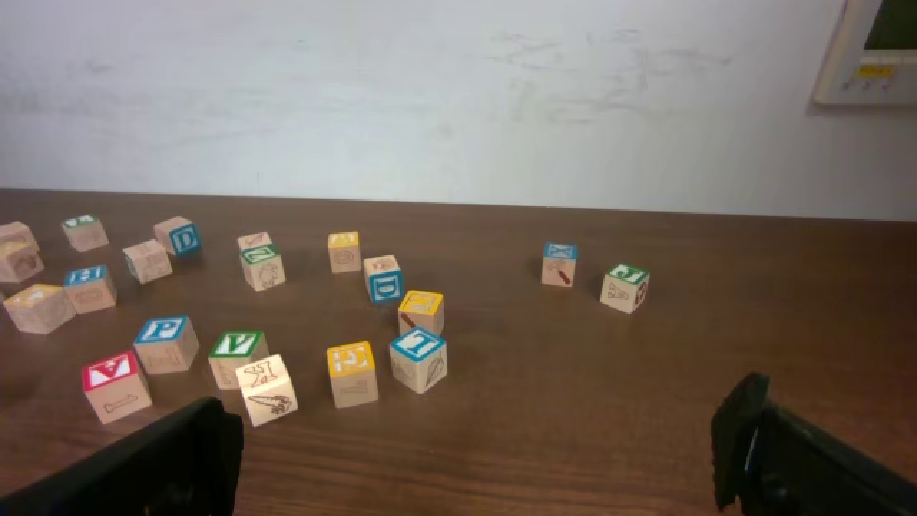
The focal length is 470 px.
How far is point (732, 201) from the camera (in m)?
0.608
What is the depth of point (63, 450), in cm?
29.7
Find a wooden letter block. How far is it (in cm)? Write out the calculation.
Location: (351, 366)
Edge pixels: (346, 344), (358, 403)
Size in the image = √((358 − 346)² + (403 − 344)²) = 60 px
Real size ≈ 4.2 cm
Distance = focal length × real size / size in the image = 470 × 4.2 / 60 = 32.9 cm
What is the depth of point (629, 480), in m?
0.275
